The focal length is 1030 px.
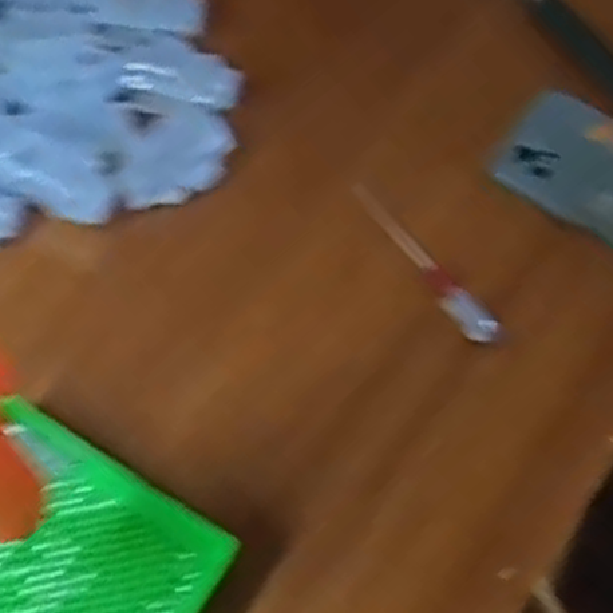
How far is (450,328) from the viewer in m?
0.565

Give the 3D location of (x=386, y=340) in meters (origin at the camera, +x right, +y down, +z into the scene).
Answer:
(0.043, 0.019, 0.568)

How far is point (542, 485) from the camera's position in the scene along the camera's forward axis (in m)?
0.543

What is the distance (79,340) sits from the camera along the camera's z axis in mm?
555

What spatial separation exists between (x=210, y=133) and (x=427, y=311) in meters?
0.161

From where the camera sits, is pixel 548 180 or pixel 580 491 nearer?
pixel 580 491

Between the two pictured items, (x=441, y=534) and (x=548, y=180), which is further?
(x=548, y=180)

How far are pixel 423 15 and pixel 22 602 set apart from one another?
0.442m

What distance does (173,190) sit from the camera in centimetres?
58.4

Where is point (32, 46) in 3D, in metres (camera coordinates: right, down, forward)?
(-0.163, -0.155, 0.606)

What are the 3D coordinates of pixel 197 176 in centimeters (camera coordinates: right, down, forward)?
(-6.3, -7.5, 58.8)

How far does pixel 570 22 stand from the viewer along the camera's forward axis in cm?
65.3

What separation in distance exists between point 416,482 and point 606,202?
0.199m

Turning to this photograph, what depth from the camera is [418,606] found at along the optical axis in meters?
0.524

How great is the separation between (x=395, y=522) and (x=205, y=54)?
293mm

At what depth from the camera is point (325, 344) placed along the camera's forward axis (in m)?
0.568

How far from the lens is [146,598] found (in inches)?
19.29

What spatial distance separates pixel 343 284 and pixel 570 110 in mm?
183

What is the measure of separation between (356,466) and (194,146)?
20.3 cm

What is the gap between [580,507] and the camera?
0.539 metres
